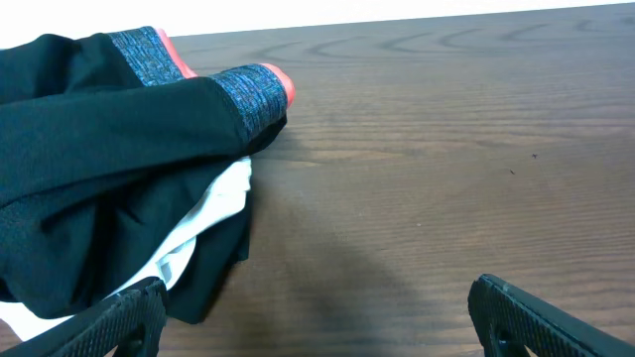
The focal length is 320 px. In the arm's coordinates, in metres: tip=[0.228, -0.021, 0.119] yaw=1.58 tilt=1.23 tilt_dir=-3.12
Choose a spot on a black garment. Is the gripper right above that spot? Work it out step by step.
Black garment: pixel (117, 147)
Spot straight below the gripper: below the picture
Offset right in the picture ≈ -0.092 m
Offset up in the picture ≈ 0.070 m
Picture right, in the arm's axes = (cos(yaw), sin(yaw)) = (cos(1.58), sin(1.58)) = (-0.009, 1.000)
Picture up, in the arm's axes = (-sin(yaw), cos(yaw)) = (-1.000, -0.009)
Move = offset right × picture right + offset up × picture up = -0.092 × (-0.009, 1.000) + 0.070 × (-1.000, -0.009) = (-0.069, -0.093) m
Goal = tip + move = (0.228, -0.021) + (-0.069, -0.093) = (0.159, -0.114) m
Length of the move = √((-0.069)² + (-0.093)²) = 0.116 m
Lined up (within 0.02 m)? 0.116 ≥ 0.02, so no
